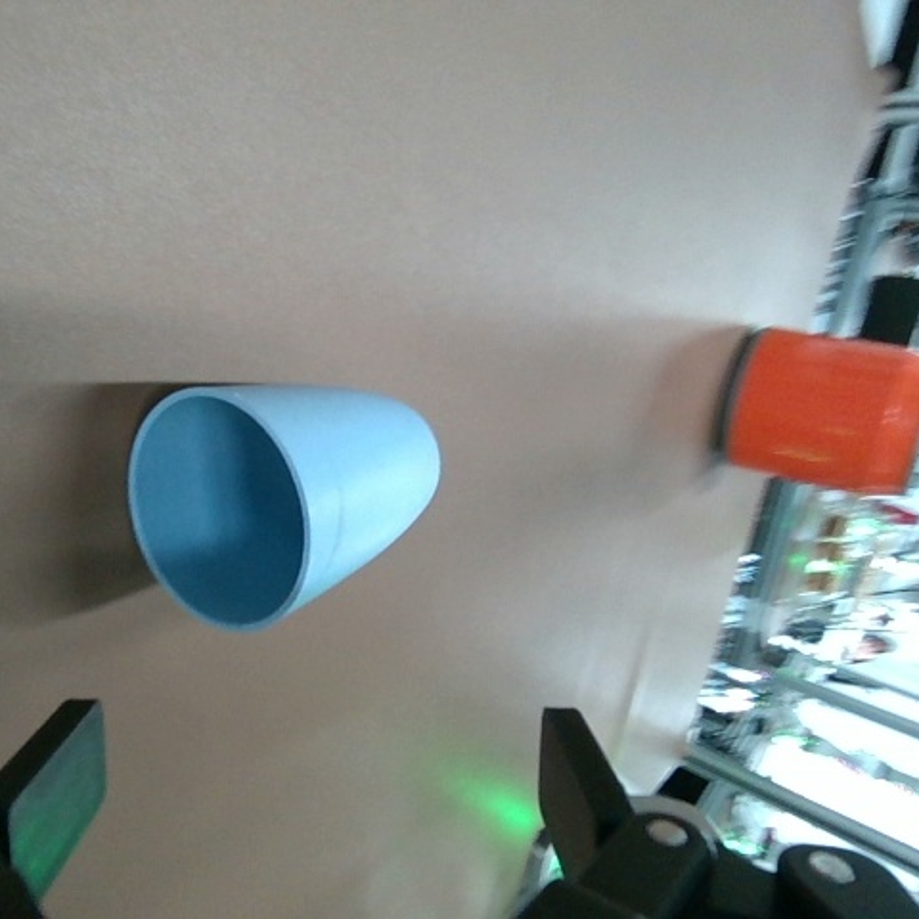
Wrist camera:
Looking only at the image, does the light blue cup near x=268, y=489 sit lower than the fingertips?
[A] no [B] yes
A
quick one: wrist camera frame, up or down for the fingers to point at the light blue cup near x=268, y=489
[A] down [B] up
B
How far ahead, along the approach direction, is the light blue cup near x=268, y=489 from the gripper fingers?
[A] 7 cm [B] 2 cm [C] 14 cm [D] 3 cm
C
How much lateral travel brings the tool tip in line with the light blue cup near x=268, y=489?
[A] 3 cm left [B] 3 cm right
A
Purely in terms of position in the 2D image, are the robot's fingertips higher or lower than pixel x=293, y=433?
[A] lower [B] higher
A
